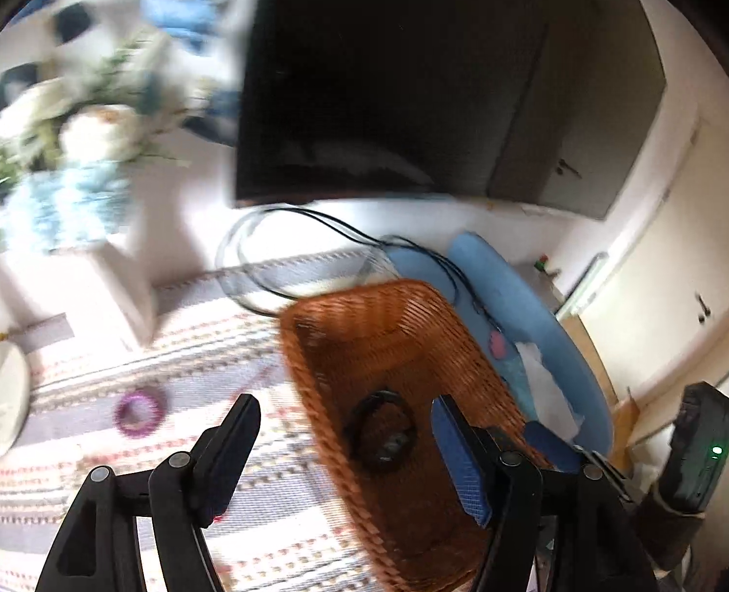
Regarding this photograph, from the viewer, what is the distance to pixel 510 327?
41.7 cm

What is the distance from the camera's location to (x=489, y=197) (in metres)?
0.34

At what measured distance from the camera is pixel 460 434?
0.278 feet

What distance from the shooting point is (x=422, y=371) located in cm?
32.4

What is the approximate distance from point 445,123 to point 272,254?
27.1 cm

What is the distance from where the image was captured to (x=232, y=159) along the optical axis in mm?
178

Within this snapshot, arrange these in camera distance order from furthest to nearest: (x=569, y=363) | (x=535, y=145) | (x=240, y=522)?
(x=569, y=363)
(x=535, y=145)
(x=240, y=522)

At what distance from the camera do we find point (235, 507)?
191mm

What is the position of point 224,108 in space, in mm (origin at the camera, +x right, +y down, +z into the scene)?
(-120, -170, 208)

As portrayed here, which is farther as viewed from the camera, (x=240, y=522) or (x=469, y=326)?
(x=469, y=326)

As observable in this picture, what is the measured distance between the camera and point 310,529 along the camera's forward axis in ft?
0.64

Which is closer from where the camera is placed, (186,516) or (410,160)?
(186,516)

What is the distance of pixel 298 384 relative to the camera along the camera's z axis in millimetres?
225

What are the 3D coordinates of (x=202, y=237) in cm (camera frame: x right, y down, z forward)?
(-19.1, -7.2, 31.5)

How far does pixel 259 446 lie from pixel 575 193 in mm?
640

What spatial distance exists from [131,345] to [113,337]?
2.6cm

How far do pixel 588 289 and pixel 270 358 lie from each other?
7.277 feet

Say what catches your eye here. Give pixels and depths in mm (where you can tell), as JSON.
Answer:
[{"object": "black watch", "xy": [381, 435]}, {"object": "purple coil hair tie", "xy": [140, 412]}, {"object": "brown wicker basket", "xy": [452, 335], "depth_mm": 320}]
